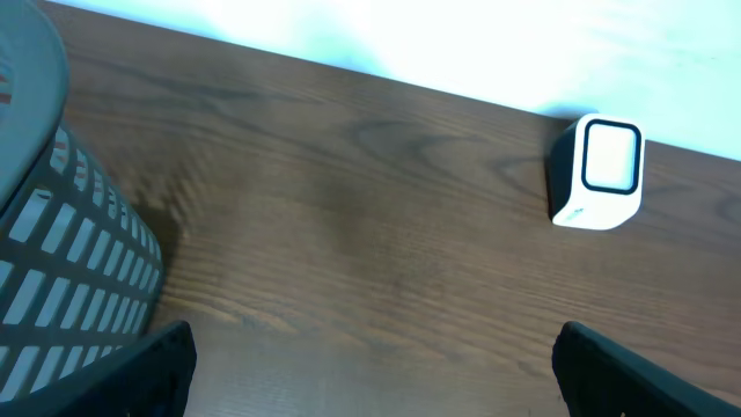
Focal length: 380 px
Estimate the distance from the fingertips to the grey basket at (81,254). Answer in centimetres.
It measures 21.9 cm.
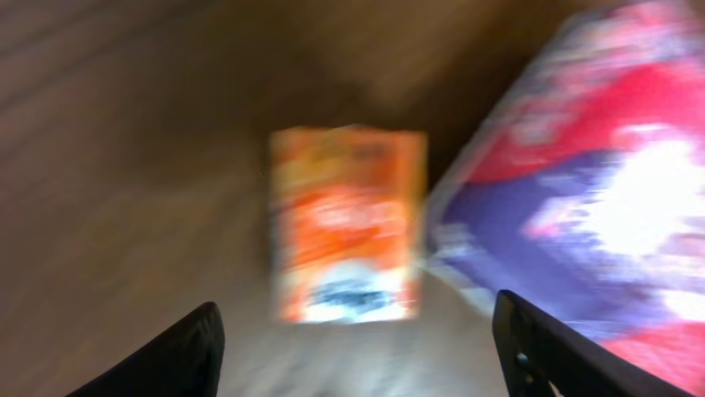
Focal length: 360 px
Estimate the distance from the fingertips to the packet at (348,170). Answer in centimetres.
It measures 6.1 cm.
